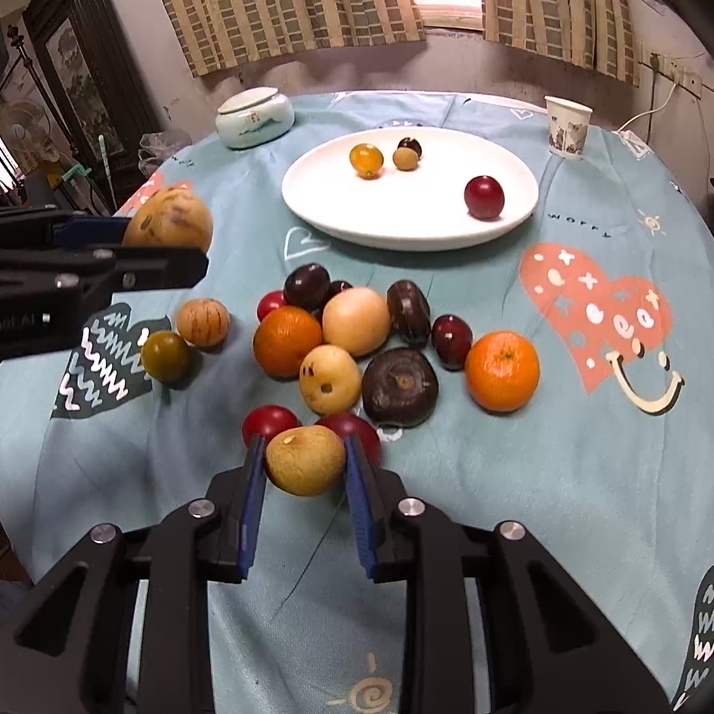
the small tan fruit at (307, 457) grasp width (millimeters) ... 26
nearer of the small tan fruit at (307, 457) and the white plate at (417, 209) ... small tan fruit
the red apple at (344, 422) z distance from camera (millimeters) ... 166
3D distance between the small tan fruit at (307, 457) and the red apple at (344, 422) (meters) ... 0.064
